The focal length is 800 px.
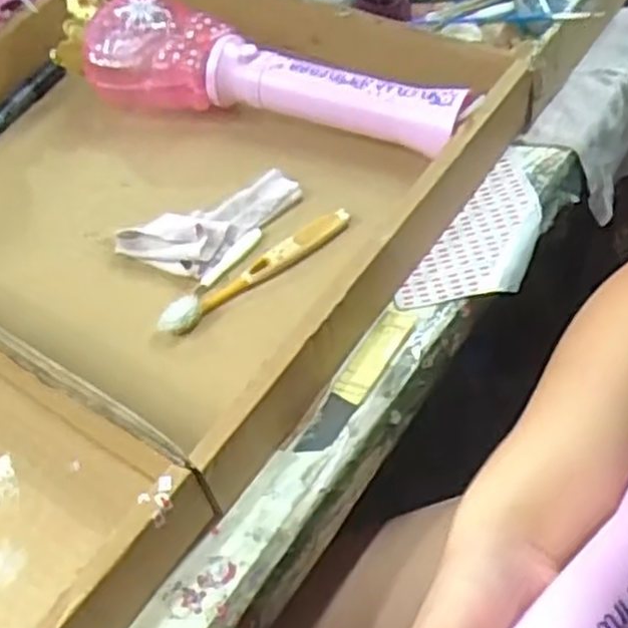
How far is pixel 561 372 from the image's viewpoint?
39.0 cm

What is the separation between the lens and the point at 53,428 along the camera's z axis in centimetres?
45.4

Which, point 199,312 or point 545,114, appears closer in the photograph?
point 199,312

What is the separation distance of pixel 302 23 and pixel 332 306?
1.015 feet

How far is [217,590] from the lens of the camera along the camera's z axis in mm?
397

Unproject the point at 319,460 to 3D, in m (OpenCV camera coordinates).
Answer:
(0.003, 0.080, 0.434)

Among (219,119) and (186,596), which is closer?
(186,596)

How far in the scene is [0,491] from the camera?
437mm

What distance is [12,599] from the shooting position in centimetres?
40.0

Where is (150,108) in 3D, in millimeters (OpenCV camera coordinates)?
(-119, -150, 587)

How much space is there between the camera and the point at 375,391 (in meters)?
0.453

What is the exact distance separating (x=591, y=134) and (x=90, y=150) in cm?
36.3

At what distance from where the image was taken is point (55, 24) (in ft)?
1.960

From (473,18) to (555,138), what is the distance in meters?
0.130

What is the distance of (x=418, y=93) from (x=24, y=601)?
1.236ft

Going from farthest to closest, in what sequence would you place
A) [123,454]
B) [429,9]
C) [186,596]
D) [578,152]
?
[429,9], [578,152], [123,454], [186,596]

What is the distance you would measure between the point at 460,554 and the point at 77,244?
0.339m

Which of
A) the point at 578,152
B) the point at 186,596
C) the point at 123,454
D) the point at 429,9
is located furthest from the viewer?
the point at 429,9

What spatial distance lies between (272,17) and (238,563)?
1.407 feet

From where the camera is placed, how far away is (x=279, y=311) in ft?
1.566

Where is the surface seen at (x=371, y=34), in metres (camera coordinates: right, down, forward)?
(0.042, -0.201, 0.578)

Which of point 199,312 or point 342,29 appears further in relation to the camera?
point 342,29

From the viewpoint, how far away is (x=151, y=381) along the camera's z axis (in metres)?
0.463
